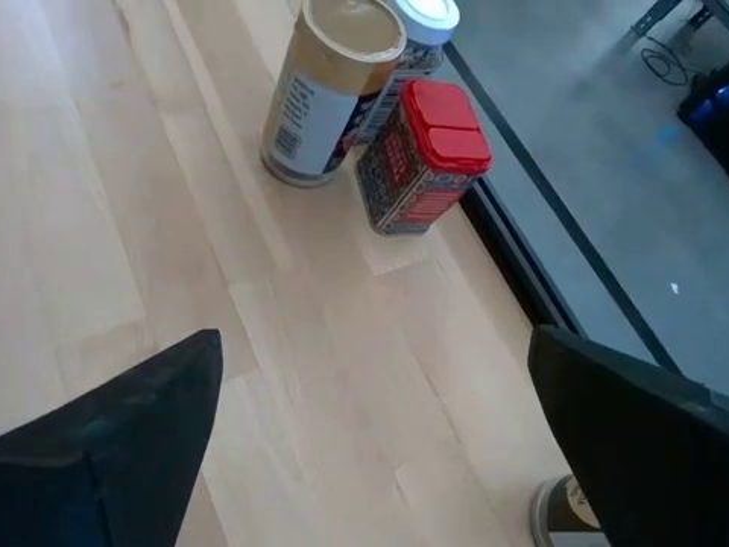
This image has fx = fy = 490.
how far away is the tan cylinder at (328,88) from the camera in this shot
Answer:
26.3 cm
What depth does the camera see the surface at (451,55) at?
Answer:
199.1 cm
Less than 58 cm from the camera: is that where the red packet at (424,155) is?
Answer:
yep
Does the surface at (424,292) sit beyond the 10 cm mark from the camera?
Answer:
yep
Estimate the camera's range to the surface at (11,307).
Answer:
23.6 cm
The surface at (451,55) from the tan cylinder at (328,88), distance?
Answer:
192.3 cm
